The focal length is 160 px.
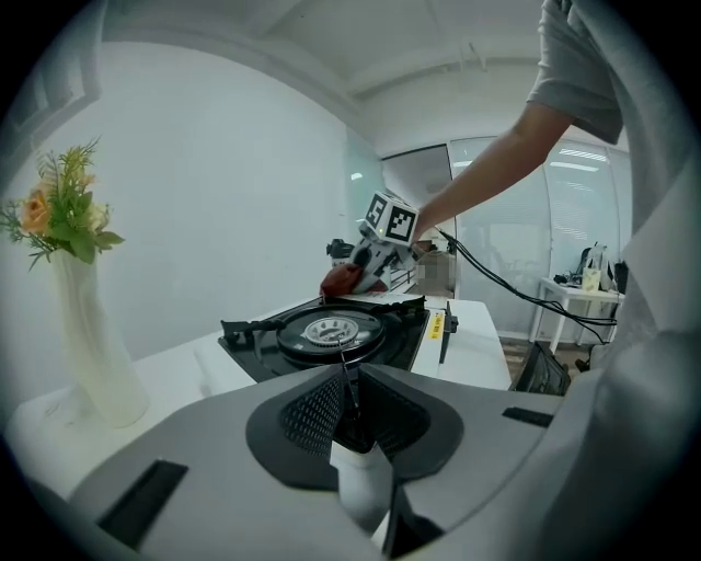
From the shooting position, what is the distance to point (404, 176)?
2.179 metres

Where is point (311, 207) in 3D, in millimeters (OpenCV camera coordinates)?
(-294, -576, 1182)

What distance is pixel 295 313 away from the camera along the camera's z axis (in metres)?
0.243

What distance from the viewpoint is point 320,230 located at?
1282mm

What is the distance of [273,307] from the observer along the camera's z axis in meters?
0.993

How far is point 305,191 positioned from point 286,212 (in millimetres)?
249

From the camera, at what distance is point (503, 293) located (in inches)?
57.57

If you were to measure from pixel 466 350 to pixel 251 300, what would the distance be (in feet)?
3.265

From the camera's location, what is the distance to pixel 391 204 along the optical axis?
24.2 cm

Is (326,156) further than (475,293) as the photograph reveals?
No

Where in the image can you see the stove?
(330,333)

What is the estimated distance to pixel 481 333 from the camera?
0.271m

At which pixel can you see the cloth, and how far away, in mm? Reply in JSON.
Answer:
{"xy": [343, 279], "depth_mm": 314}

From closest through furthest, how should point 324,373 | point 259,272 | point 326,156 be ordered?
point 324,373 → point 259,272 → point 326,156

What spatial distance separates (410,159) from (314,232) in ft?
5.922

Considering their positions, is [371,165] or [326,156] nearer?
[326,156]

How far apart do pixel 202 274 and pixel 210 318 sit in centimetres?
22.4

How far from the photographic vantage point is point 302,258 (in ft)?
3.809

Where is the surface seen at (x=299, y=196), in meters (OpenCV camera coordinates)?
(-0.363, -0.619, 1.081)
